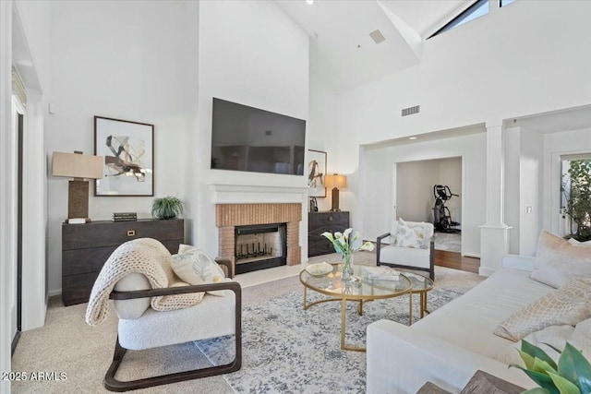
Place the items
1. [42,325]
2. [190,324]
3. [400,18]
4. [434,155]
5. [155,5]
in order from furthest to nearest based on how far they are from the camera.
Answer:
[434,155]
[400,18]
[155,5]
[42,325]
[190,324]

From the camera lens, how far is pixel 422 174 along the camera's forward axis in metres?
8.68

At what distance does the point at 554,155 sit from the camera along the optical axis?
5164mm

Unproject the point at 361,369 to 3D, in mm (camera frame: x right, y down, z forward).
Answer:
(448, 1173, 2000)

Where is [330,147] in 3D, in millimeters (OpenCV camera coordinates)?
(777, -1119, 6609)

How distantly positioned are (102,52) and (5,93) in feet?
9.62

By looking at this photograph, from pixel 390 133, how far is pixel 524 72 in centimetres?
215

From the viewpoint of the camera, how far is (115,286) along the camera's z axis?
1.79 meters

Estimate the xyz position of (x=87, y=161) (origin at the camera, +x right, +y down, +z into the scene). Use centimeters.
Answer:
(-229, -39, 324)

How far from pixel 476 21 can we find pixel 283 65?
120 inches

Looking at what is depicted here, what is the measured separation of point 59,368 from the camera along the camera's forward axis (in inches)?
80.2

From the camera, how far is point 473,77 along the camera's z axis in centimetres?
456

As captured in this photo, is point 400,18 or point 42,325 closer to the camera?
point 42,325

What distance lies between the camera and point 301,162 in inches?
200

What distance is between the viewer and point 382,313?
9.66ft

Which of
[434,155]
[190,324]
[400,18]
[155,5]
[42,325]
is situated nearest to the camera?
[190,324]

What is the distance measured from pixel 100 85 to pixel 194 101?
114cm

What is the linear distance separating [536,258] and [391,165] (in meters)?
4.14

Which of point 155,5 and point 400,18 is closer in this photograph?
point 155,5

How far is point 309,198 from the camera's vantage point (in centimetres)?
611

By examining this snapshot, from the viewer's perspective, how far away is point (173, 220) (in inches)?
149

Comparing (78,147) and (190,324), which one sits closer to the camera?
(190,324)

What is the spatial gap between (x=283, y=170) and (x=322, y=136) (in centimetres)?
204
